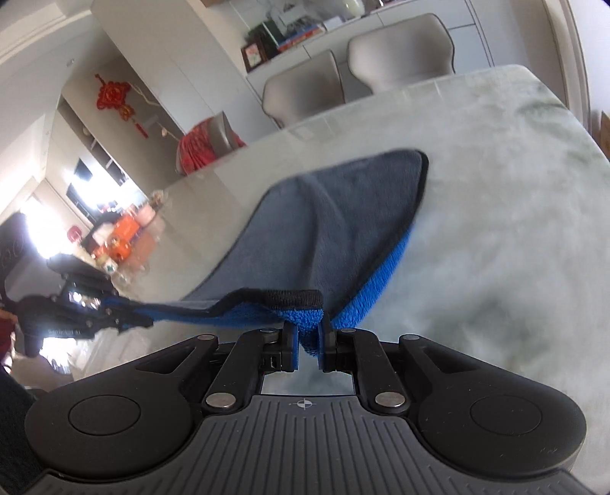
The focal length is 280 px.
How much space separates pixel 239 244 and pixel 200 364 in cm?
35.1

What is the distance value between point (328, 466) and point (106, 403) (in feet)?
0.165

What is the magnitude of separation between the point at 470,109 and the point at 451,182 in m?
0.197

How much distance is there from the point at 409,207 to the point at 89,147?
12.342 feet

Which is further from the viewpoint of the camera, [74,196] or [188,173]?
[74,196]

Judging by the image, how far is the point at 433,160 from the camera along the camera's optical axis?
1.057 ft

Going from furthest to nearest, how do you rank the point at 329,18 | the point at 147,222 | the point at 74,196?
the point at 74,196, the point at 329,18, the point at 147,222

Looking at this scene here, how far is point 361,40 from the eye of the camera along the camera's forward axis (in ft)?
3.127

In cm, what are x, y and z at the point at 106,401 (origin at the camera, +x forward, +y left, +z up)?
(4.8, 4.7, -3.5)

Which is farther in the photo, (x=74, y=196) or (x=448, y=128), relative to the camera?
(x=74, y=196)

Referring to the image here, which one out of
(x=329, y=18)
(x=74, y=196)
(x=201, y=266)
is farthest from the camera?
(x=74, y=196)

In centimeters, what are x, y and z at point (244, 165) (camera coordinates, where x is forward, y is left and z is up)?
(72.3, 16.3, 23.1)

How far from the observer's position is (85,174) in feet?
10.062

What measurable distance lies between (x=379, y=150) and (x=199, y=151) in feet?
4.146

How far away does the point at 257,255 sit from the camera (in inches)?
14.44

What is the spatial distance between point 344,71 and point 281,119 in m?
0.398

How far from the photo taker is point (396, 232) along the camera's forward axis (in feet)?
0.863

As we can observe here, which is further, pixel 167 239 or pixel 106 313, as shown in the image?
pixel 167 239

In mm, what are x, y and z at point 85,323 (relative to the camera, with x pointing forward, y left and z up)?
(215, 218, -71)

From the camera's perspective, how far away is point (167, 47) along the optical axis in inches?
52.69

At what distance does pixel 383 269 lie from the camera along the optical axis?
0.242m

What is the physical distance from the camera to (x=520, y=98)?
31.0 cm

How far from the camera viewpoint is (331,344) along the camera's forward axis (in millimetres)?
98
